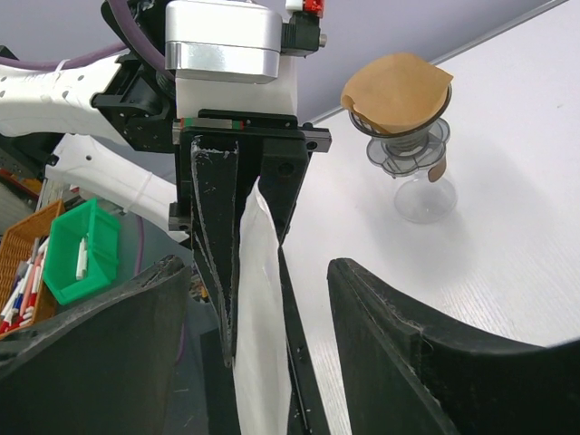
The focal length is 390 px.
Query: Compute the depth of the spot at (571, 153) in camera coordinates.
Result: The spot at (571, 153) appears at a camera distance of 21.4 inches.
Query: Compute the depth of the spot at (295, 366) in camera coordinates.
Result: The spot at (295, 366) appears at a camera distance of 21.0 inches.
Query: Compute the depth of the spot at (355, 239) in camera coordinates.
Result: The spot at (355, 239) appears at a camera distance of 23.5 inches.
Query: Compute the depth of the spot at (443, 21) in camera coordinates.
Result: The spot at (443, 21) appears at a camera distance of 28.7 inches.
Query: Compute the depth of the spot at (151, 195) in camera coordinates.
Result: The spot at (151, 195) appears at a camera distance of 19.5 inches.
